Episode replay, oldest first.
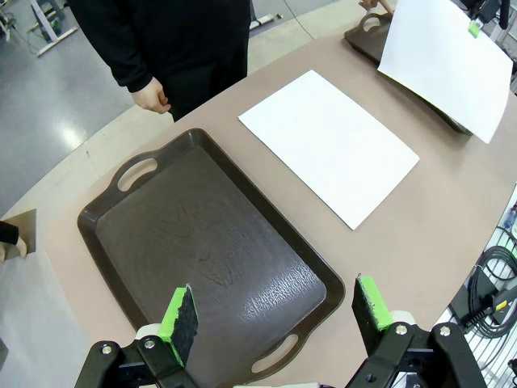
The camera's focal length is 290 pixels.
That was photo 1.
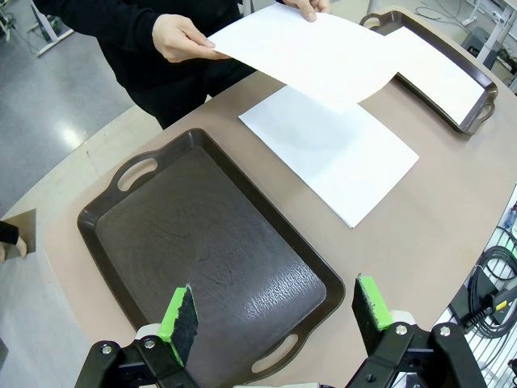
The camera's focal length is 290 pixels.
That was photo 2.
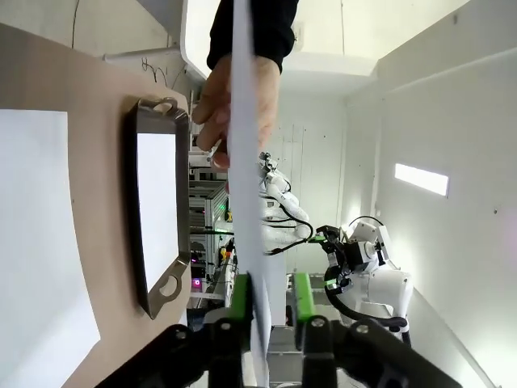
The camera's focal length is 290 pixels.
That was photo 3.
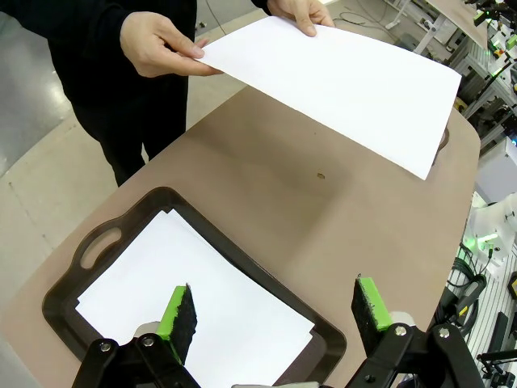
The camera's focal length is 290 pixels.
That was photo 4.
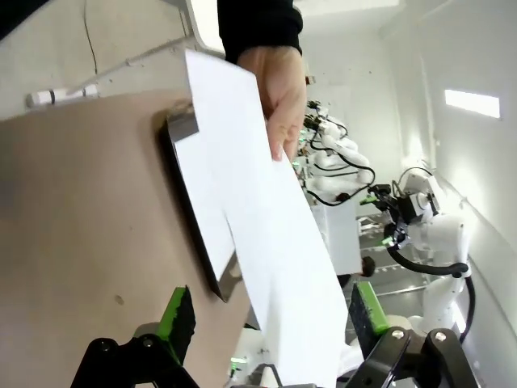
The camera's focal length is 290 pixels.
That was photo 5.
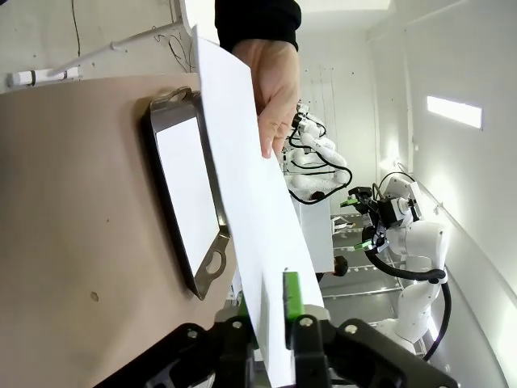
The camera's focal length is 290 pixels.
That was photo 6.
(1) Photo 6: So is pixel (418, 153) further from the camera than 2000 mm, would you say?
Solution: yes
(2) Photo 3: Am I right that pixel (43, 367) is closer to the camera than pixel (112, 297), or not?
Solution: yes
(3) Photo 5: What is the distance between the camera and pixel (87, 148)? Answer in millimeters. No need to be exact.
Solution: 304
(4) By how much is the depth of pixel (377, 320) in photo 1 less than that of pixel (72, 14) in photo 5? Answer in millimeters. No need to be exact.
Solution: 1073
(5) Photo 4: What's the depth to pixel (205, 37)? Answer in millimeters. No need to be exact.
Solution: 1943
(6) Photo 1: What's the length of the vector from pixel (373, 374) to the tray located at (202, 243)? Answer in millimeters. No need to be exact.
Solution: 405
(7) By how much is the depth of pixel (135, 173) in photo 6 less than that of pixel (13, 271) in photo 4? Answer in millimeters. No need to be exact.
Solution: 644
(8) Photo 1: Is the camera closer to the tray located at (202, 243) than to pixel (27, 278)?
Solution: yes
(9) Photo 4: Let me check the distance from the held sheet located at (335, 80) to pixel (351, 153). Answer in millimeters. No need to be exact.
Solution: 301
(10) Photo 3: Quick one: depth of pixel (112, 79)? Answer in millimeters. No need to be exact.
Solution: 361
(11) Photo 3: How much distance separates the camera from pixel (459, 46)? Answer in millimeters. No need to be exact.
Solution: 1872
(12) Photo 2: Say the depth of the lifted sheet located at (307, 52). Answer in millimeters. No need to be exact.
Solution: 385
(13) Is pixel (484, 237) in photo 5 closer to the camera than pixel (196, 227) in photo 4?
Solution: no
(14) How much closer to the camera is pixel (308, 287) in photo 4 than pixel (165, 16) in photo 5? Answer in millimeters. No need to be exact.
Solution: 1739
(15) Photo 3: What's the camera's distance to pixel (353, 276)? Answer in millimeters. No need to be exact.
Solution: 703
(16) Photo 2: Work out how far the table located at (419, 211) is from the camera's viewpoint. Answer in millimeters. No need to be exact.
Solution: 467
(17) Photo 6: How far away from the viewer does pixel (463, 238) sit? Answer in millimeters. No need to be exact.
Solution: 2476
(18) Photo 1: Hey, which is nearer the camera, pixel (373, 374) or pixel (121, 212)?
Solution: pixel (373, 374)
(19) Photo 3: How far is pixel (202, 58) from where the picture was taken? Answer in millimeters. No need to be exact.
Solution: 922
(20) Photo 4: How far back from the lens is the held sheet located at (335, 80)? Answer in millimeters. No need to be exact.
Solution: 302
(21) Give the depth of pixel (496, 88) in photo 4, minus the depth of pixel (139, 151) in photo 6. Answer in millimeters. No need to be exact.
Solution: 1028
